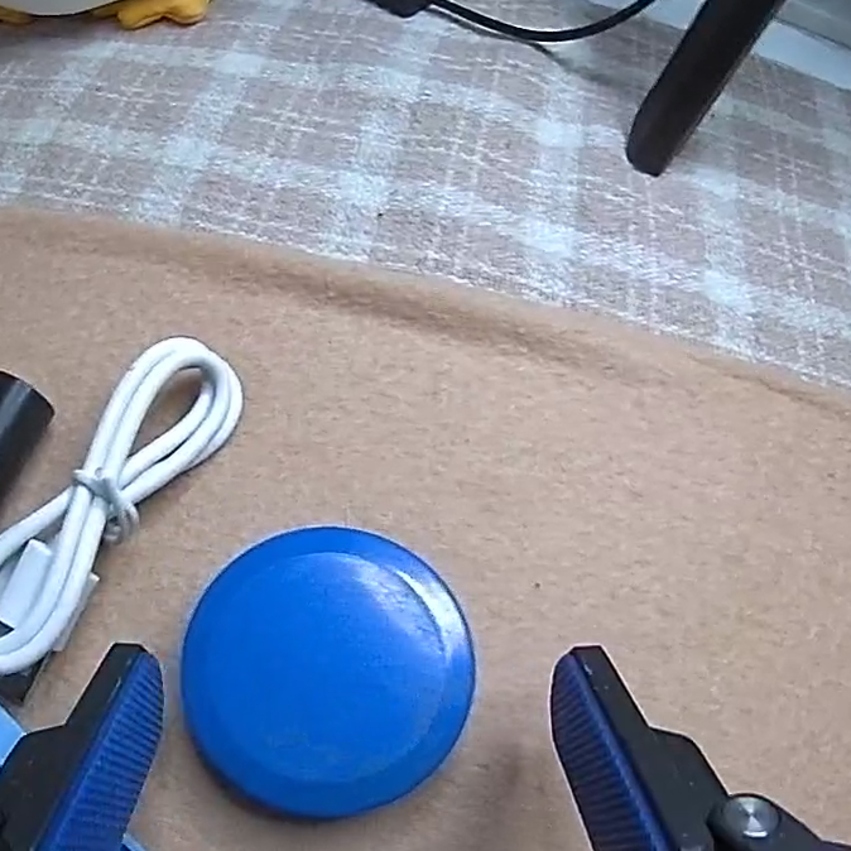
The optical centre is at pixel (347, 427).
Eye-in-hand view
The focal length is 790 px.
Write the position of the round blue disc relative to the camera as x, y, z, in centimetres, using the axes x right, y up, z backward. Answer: [-0.4, -3.3, -12.4]
